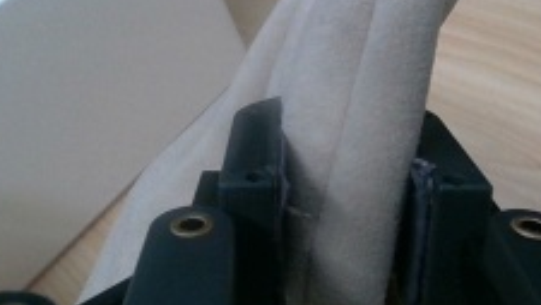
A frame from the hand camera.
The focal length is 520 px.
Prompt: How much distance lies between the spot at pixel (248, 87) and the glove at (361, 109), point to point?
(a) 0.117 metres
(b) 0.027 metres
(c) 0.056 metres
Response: (c)

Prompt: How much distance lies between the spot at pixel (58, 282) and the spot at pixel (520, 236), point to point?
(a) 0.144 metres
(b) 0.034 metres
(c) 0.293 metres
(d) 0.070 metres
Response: (c)

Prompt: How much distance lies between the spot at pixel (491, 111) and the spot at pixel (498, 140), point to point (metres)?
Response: 0.021 metres

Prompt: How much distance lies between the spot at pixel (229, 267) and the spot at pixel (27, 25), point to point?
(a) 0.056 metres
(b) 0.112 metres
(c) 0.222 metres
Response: (c)

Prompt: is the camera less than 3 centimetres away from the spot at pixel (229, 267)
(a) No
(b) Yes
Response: (a)

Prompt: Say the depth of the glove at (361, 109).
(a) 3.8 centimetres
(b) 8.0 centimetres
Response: (b)

